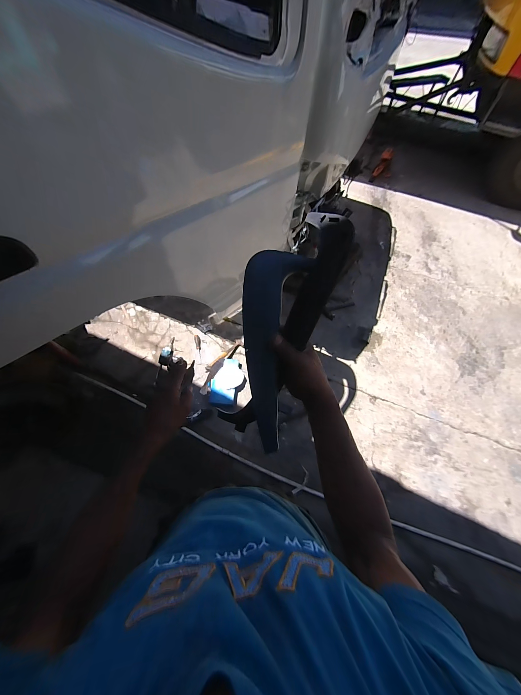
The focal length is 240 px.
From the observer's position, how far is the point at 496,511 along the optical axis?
118.3 cm

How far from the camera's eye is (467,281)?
1975 mm

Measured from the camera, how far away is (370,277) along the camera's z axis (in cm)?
199.1

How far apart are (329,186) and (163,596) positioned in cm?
123.4

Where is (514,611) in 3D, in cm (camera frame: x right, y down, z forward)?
(106.1, 110.4, 98.3)

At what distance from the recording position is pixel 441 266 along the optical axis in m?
2.053

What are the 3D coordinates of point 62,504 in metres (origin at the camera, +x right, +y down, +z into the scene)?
(-1.064, 0.841, 1.261)

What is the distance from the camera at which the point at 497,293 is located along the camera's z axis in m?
1.903

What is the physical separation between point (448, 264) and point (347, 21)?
2.039 m

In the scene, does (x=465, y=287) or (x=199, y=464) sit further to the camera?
(x=465, y=287)

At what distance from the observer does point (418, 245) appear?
215.1cm

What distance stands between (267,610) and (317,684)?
0.052 m

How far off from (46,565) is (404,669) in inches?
66.03

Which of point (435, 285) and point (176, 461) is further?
point (435, 285)

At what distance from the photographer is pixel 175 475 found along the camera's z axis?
1.320 metres

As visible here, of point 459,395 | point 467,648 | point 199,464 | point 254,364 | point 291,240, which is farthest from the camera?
point 459,395

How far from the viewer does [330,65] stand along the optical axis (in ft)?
2.116

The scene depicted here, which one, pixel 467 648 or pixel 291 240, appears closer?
pixel 467 648

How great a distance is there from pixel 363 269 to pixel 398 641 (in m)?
2.172

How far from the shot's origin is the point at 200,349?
161.6 cm

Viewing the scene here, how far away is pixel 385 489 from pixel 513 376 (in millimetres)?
1223

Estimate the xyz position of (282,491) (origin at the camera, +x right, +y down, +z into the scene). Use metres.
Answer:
(0.114, 0.761, 1.240)

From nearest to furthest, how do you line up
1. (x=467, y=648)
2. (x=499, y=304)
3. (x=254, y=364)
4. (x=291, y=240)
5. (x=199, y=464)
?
1. (x=467, y=648)
2. (x=254, y=364)
3. (x=291, y=240)
4. (x=199, y=464)
5. (x=499, y=304)
